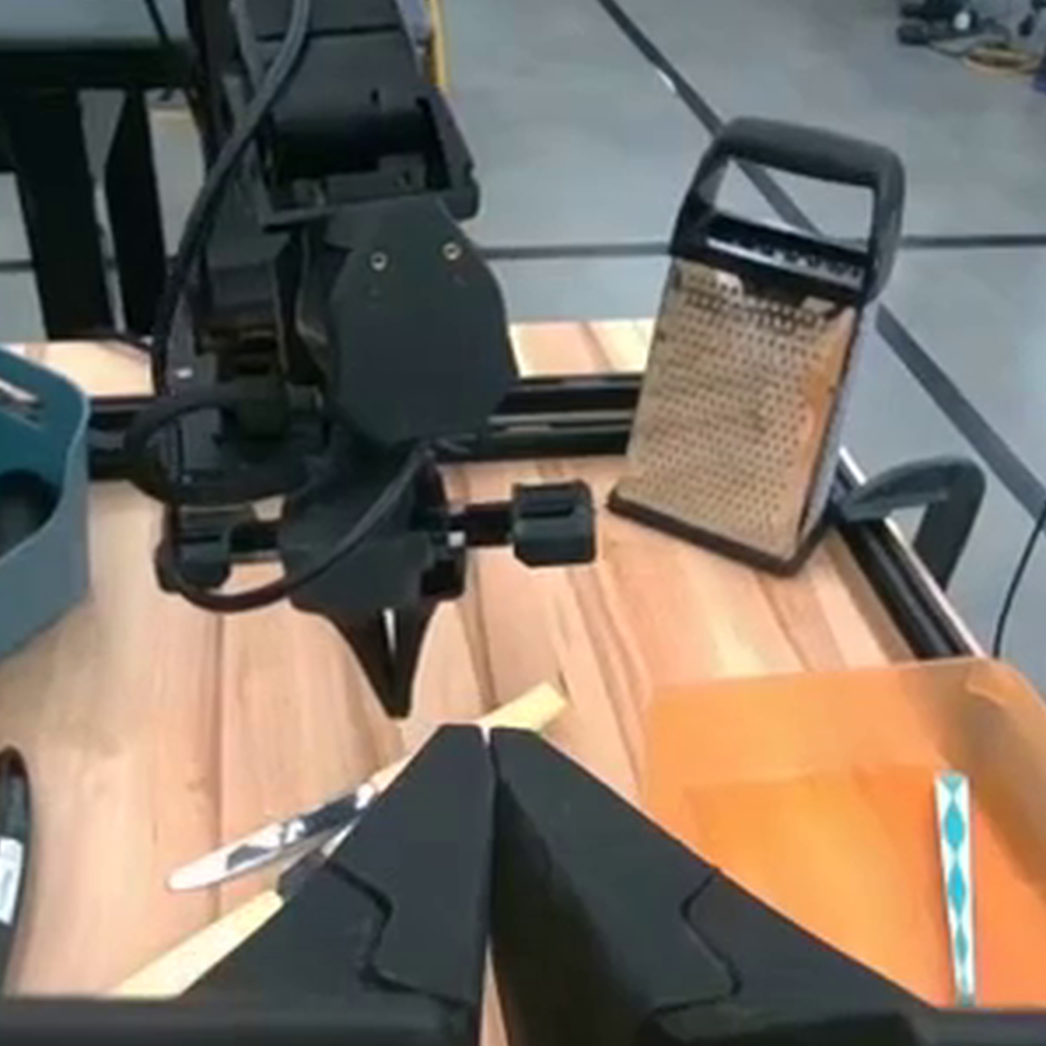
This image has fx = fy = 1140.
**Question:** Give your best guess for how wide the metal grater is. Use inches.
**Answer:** 4.2

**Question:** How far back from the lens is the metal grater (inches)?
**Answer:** 24.1

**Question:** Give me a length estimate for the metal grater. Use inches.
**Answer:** 9.7

